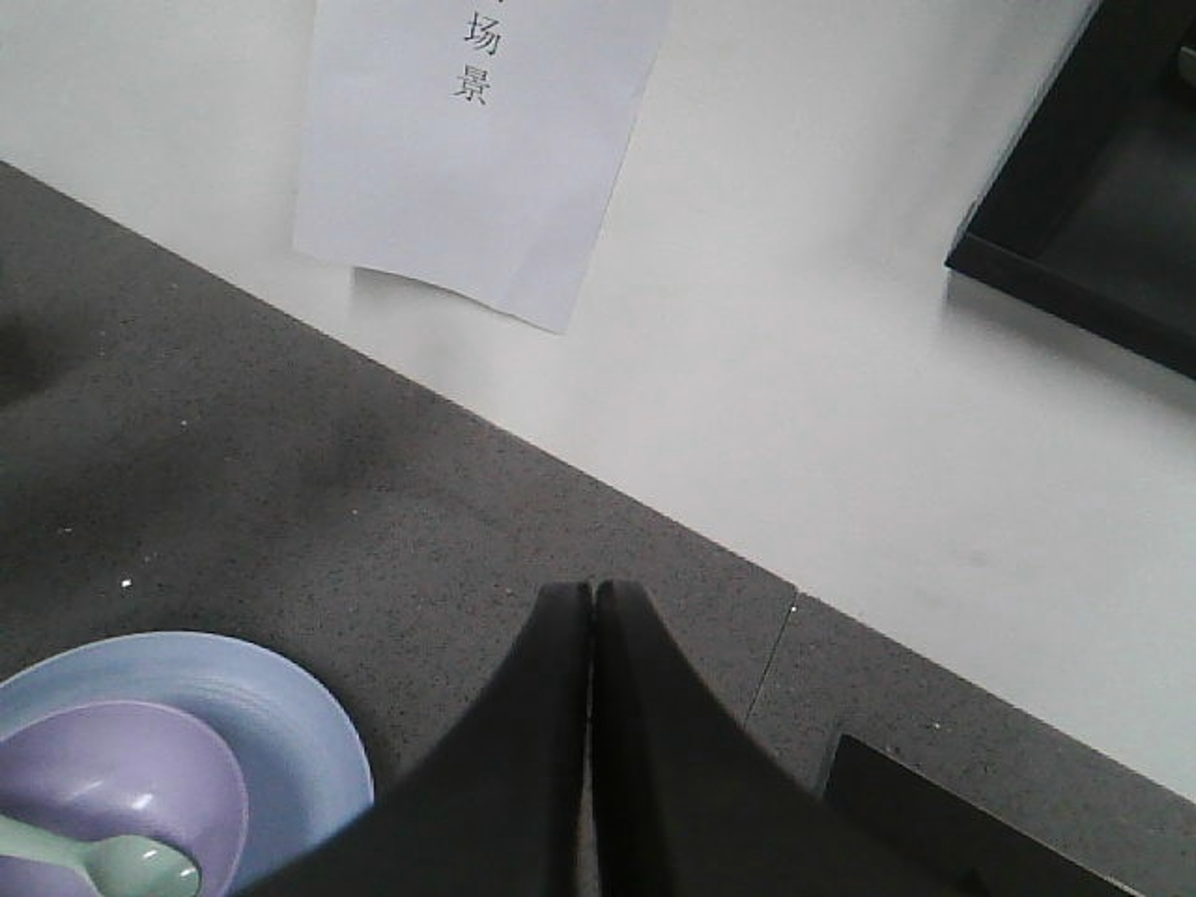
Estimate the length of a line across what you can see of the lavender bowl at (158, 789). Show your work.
True size ≈ 12.9 cm
Opposite edges: (17, 731), (245, 826)
Size in the image = √((245 − 17)² + (826 − 731)²) = 247 px
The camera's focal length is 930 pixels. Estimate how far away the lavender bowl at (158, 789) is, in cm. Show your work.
Distance from the camera = focal length × true size ÷ size in the image = 930 × 12.9 ÷ 247 = 48.6 cm
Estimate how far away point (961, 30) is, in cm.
47.5
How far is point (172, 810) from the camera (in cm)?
48.0
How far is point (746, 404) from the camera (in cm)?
64.4
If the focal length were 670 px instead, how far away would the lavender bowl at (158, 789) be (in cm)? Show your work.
Distance from the camera = focal length × true size ÷ size in the image = 670 × 12.9 ÷ 247 = 35.0 cm
